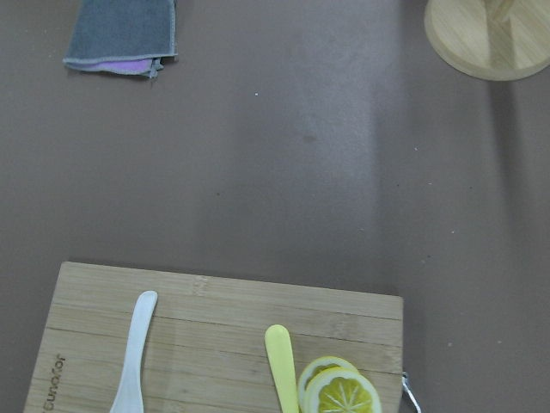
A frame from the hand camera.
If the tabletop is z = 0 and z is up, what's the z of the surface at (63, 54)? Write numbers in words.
Zero centimetres
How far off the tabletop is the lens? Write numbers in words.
Thirty-nine centimetres
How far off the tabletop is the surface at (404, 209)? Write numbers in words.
Zero centimetres
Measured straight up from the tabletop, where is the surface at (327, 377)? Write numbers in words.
Three centimetres
